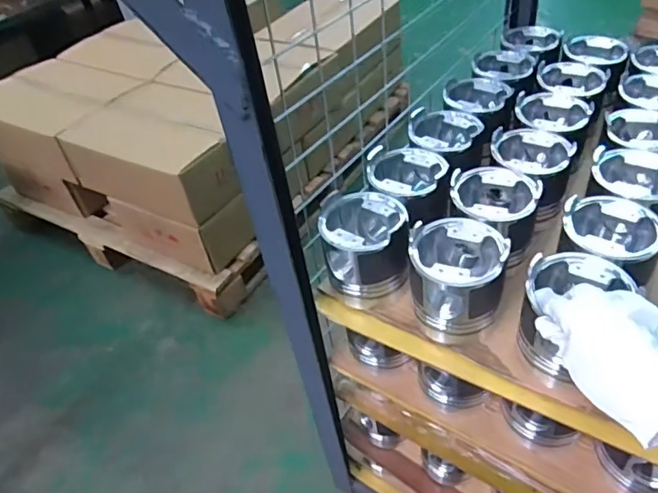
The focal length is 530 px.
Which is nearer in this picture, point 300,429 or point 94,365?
point 300,429

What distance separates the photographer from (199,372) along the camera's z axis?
139.6cm

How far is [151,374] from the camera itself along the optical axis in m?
1.406

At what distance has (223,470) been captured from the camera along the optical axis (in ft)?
3.992

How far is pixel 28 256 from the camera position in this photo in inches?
66.16

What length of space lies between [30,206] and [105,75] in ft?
1.613

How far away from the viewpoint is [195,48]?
0.426 meters

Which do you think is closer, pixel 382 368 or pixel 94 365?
pixel 382 368

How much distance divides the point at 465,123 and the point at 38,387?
50.03 inches

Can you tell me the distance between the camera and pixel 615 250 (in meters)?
0.514

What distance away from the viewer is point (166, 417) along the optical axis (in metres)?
1.327

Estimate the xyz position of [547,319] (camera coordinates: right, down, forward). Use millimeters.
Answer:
(190, 63, 450)

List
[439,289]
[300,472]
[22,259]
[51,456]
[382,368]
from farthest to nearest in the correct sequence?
1. [22,259]
2. [51,456]
3. [300,472]
4. [382,368]
5. [439,289]

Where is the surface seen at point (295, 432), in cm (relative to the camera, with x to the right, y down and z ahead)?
(-7.4, 42.5, 122.2)

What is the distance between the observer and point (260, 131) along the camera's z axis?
458 millimetres

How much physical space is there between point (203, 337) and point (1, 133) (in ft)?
2.832

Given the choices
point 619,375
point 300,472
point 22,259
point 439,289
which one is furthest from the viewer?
point 22,259

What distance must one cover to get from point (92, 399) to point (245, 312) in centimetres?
42.9

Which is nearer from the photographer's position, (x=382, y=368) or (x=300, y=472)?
(x=382, y=368)

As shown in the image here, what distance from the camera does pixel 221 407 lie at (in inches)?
51.88

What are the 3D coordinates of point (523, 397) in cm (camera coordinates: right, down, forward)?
(19.6, 15.3, 52.4)

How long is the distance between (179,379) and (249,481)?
34.1 centimetres

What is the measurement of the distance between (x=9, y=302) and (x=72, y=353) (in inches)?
10.19
